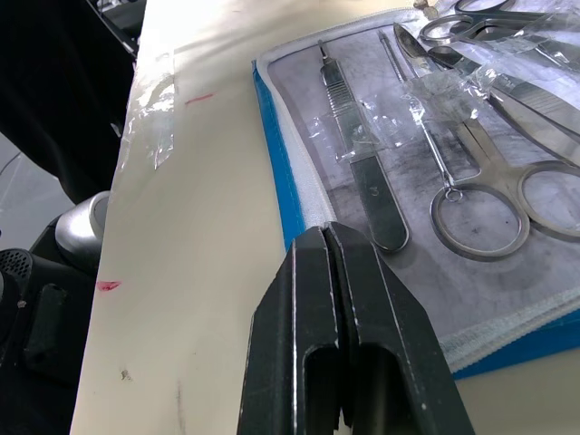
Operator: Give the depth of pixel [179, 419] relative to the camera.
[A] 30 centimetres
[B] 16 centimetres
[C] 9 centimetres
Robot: [C]
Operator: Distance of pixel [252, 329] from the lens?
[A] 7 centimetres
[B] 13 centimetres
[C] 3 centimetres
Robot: [A]
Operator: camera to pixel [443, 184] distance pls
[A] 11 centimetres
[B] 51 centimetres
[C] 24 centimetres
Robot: [A]
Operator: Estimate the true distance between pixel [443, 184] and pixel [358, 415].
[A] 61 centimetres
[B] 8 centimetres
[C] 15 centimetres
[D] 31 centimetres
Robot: [B]
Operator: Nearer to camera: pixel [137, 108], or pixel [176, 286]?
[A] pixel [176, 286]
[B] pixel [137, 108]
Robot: [A]
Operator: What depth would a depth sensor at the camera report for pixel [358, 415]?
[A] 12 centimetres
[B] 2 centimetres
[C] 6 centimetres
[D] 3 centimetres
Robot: [C]
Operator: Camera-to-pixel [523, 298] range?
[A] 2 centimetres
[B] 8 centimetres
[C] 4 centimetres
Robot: [B]
